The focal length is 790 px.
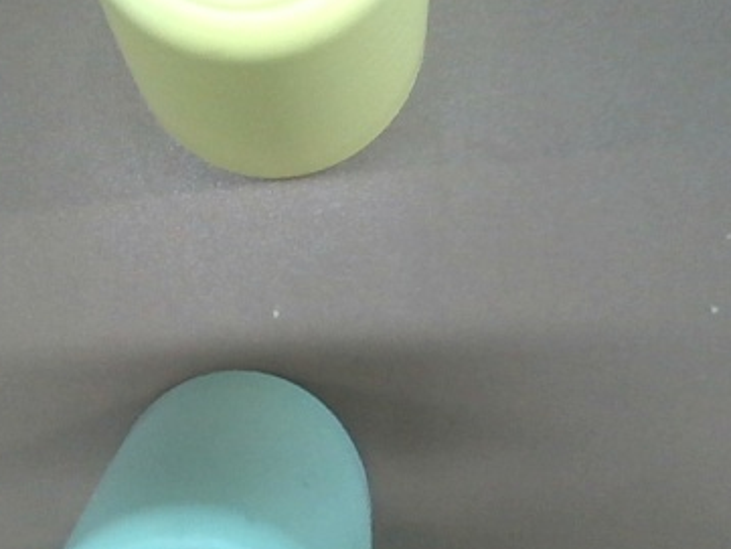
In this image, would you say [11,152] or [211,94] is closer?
[211,94]

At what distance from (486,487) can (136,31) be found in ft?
0.460

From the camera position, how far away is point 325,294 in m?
0.201

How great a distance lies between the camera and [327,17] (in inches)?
4.76

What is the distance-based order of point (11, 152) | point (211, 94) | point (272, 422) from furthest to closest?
point (11, 152)
point (272, 422)
point (211, 94)

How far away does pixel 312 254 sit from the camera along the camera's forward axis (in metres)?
0.201

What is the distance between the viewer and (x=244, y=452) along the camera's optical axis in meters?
0.151

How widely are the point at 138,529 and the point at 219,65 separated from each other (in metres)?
0.076

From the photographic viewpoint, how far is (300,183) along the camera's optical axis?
20.1 centimetres

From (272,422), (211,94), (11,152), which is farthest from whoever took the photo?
(11,152)

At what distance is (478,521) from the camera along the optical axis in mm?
204

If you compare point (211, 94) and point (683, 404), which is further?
point (683, 404)

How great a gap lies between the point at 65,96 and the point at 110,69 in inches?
0.53

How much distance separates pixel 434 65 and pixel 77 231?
0.328 ft

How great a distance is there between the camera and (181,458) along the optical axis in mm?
146

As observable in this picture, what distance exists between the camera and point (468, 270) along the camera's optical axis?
20.3 centimetres

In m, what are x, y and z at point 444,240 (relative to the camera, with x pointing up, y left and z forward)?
(0.008, -0.019, 0.203)

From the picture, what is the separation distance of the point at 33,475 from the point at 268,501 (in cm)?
9.6

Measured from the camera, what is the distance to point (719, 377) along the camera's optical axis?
20.7cm

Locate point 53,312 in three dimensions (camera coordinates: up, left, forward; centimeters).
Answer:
(-1.0, 8.2, 19.7)

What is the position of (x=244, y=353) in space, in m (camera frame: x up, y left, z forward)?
(-0.020, 0.032, 0.200)

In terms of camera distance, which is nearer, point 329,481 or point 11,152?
point 329,481

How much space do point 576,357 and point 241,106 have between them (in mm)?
110
